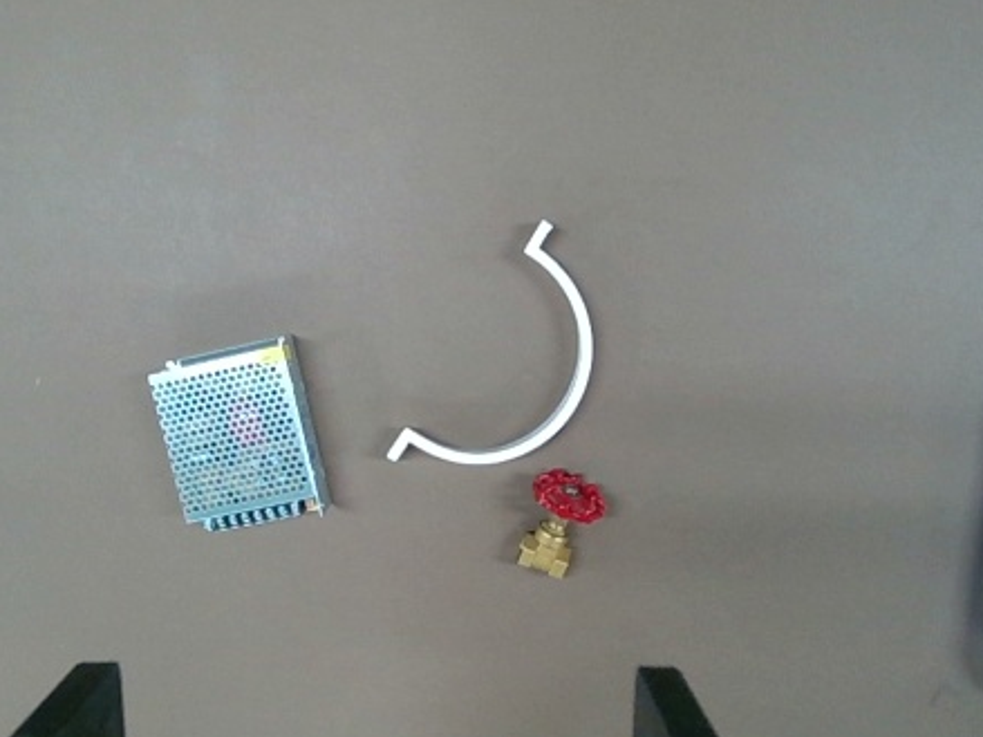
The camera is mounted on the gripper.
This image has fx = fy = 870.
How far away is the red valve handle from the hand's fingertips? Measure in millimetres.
Approx. 447 mm
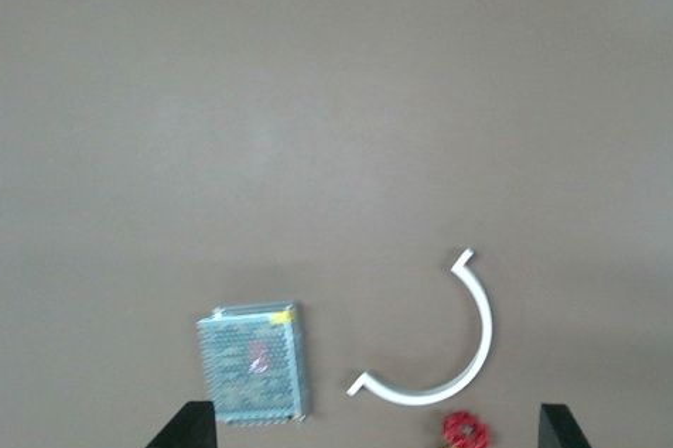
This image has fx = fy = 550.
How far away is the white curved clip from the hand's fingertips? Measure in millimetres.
Approx. 435 mm
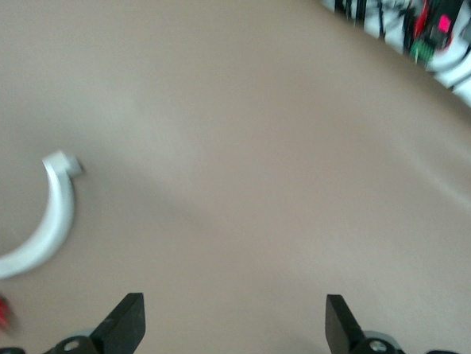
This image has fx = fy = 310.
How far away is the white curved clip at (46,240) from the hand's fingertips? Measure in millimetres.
Approx. 295 mm
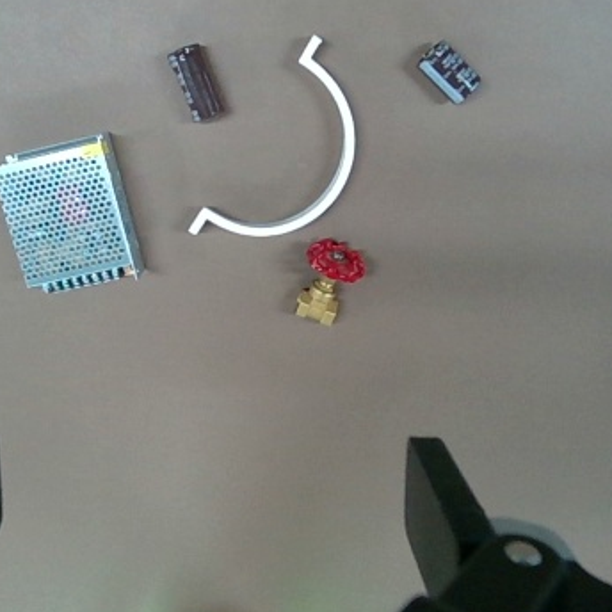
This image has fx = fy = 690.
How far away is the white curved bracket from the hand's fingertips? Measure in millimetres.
Approx. 447 mm
